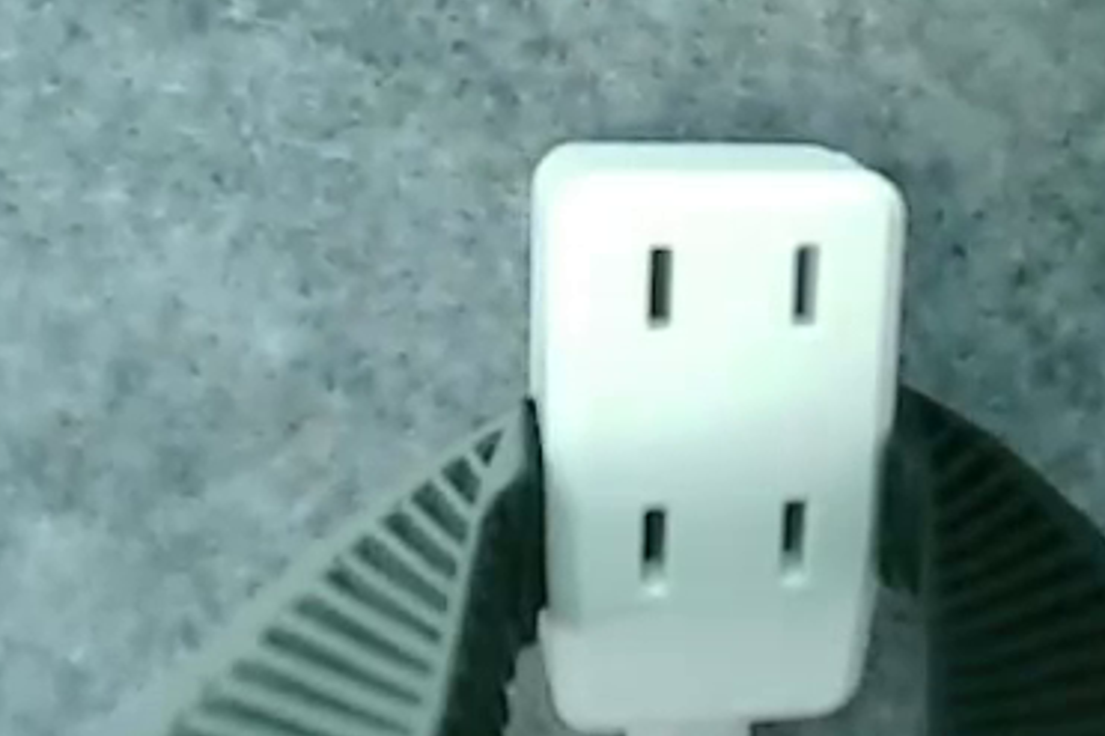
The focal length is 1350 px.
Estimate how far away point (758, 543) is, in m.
0.117
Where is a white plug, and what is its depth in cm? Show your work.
Location: (716, 281)
Edges: (545, 455), (881, 460)
Size in pixels = √((881 - 545)² + (460 - 455)²) = 336 px
Real size ≈ 2.9 cm
Depth = focal length × real size / size in pixels = 1350 × 2.9 / 336 = 11.7 cm
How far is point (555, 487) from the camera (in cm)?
11.5
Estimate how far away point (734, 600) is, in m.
0.119
